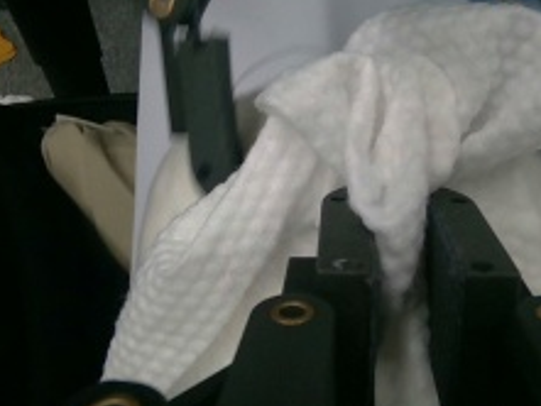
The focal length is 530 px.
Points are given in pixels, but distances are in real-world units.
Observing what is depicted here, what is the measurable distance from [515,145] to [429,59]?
0.02 m

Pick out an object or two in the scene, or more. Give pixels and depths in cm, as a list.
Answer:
- white textured wet wipe (434,96): 9.1 cm

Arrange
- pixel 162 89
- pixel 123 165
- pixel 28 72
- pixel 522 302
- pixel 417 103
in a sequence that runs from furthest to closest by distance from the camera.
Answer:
pixel 28 72
pixel 123 165
pixel 162 89
pixel 417 103
pixel 522 302

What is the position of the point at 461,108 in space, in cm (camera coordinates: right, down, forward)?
(3.4, -1.7, 9.1)

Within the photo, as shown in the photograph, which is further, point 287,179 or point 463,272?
point 287,179

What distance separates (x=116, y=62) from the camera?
1138 millimetres

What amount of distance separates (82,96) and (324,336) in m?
0.54

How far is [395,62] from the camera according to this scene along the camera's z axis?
9.3 cm

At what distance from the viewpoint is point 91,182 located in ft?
1.19

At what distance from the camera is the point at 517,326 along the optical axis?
0.208 ft

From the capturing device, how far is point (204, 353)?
0.10 meters

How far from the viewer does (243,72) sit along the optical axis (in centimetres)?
28.7

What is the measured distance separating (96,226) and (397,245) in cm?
30.0

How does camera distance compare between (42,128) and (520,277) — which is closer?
(520,277)

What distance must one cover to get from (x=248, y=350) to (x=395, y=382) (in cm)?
3.5

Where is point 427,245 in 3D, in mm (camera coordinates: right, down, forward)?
(27, 7, 89)

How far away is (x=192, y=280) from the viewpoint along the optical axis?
0.320 ft

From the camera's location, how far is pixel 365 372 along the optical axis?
2.92 inches
